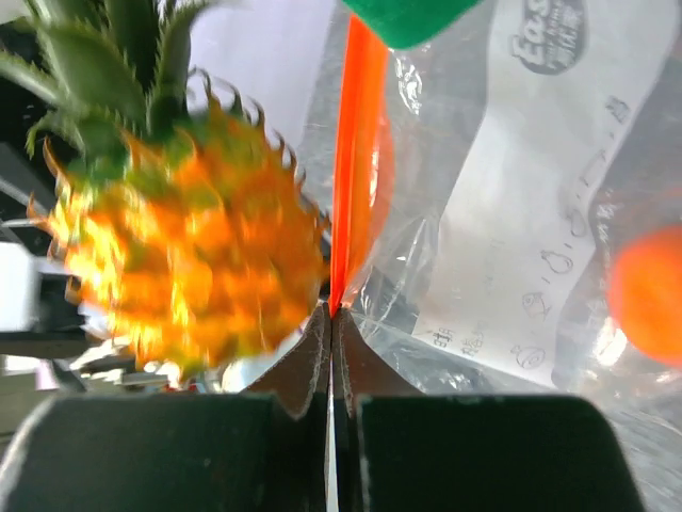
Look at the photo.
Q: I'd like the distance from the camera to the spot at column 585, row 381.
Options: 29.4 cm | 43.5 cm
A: 29.4 cm
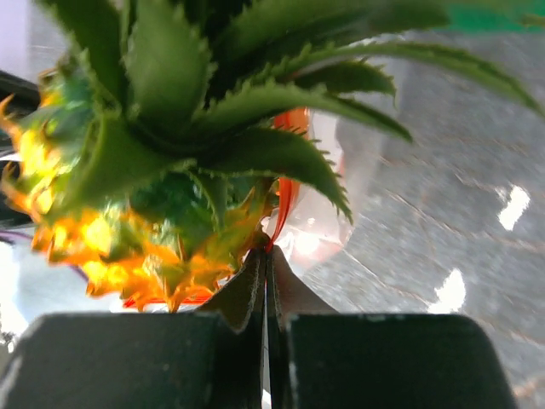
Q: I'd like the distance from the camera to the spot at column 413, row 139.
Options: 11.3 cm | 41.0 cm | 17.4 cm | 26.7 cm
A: 26.7 cm
